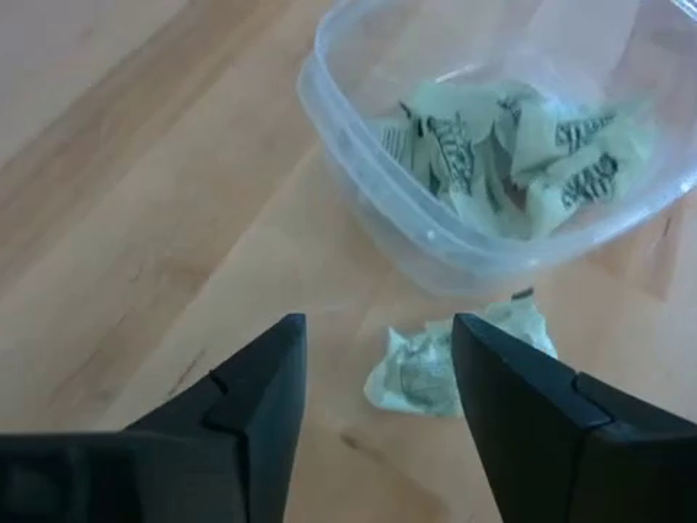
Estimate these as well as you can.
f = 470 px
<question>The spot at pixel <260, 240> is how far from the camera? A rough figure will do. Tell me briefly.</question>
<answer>Looks like 15 cm.</answer>
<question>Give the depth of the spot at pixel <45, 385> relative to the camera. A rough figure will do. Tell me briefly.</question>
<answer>12 cm, roughly.</answer>
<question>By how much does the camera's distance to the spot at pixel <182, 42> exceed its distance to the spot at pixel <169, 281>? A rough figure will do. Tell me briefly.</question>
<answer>By about 4 cm.</answer>
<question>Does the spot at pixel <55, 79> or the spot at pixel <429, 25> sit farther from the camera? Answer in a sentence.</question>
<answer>The spot at pixel <429, 25> sits farther back.</answer>
